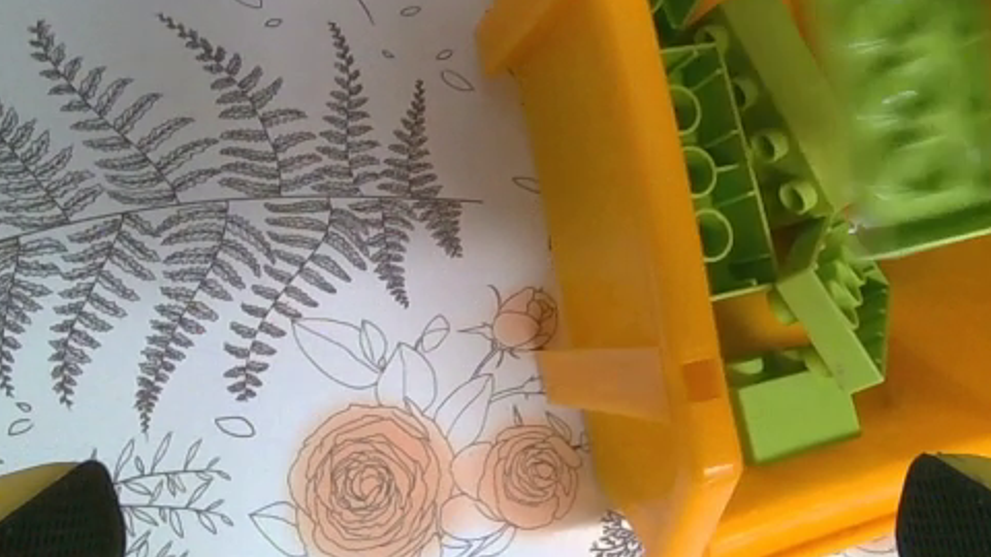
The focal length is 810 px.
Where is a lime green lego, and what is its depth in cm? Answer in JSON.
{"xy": [789, 409], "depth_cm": 19.5}
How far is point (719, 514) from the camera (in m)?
0.150
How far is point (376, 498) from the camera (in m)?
0.198
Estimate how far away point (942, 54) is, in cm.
16.9
